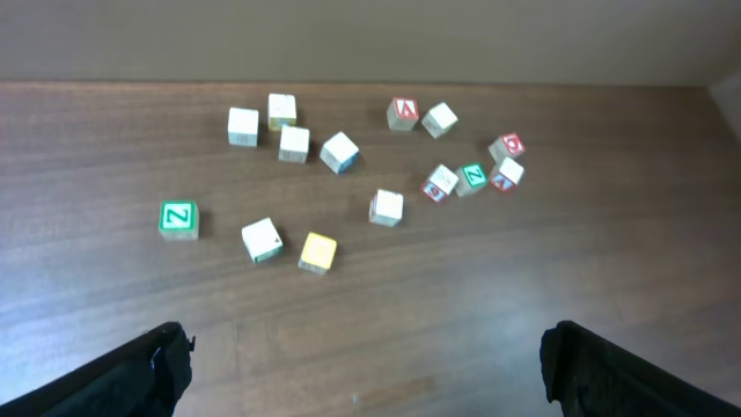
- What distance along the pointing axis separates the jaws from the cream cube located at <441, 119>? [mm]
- About 414 millimeters, forward only.
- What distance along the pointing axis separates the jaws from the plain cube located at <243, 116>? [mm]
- About 336 millimeters, forward only.
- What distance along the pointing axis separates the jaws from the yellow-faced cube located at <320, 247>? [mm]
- About 250 millimeters, forward only.
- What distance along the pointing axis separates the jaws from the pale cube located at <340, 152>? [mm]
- About 336 millimeters, forward only.
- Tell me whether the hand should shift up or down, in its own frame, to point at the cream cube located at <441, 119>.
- In the end effector's frame, pointing straight at the cream cube located at <441, 119> requires the gripper to move down.
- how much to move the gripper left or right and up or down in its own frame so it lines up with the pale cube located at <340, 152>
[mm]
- The sideways and vertical offset from the gripper's axis to the pale cube located at <340, 152> is 34 millimeters to the left and 56 millimeters down.
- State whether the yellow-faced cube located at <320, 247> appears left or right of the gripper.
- Left!
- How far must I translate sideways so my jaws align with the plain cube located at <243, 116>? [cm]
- That's 13.8 centimeters to the left.
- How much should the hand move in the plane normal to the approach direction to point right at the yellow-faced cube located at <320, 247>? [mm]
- It's 51 millimeters to the left and 127 millimeters down in the gripper's frame.
